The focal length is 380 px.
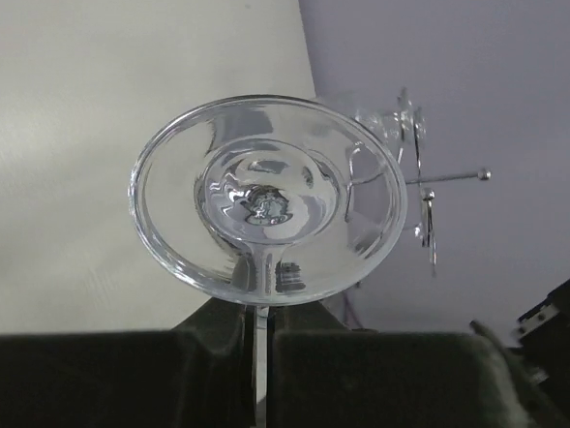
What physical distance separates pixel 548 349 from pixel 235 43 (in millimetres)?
525

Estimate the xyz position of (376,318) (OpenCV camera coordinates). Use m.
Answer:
(0.241, 0.273, 0.983)

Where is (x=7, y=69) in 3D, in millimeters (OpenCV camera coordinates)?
(-200, -104, 276)

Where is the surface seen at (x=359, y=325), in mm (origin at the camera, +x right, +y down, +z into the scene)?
(199, 297, 1000)

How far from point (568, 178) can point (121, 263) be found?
78.6 centimetres

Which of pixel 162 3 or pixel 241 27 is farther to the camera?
pixel 241 27

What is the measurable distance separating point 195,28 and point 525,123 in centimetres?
61.5

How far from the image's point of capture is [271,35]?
651mm

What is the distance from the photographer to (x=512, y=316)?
33.24 inches

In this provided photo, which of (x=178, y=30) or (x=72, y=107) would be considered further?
(x=178, y=30)

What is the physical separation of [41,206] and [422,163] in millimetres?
709

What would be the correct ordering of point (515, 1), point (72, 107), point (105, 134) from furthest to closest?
point (515, 1), point (105, 134), point (72, 107)

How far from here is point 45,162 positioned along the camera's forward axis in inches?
11.61

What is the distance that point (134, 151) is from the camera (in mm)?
373

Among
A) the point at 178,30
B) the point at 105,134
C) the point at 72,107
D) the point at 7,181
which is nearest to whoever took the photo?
the point at 7,181

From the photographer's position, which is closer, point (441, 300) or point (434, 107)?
point (434, 107)

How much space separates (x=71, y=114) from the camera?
1.040ft

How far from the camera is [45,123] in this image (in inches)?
11.69

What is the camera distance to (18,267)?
274mm

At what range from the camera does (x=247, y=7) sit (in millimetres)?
583

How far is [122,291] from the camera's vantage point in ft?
1.147

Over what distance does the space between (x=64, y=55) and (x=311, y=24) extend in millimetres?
595

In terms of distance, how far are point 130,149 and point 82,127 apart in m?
0.050
